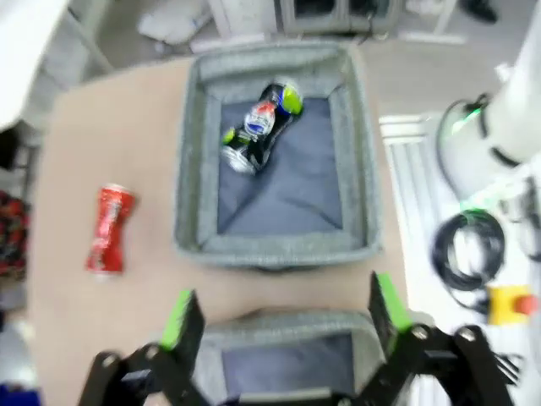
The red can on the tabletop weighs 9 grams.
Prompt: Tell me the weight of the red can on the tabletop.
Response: 9 grams

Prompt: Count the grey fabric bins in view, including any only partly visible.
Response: Two

Prompt: I need to know which of the crushed red can at (109, 242) and the spot at (344, 318) is farther from the camera.
Response: crushed red can at (109, 242)

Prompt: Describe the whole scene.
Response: A beige tabletop is seen from above, with grey fabric bins and crumpled drink cans on it. Black gripper fingers with green parts reach in from the bottom edge. To the right are a white piece of equipment, a coiled black cable and a yellow box with a red button.

Prompt: What distance separates the black can at (258, 128) from the Can basket at (190, 169)? I need it in centimetres.
Response: 10.0

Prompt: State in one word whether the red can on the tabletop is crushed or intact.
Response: Crushed

Prompt: Farther one, the spot at (138, 46) or the Can basket at (190, 169)?
Response: spot at (138, 46)

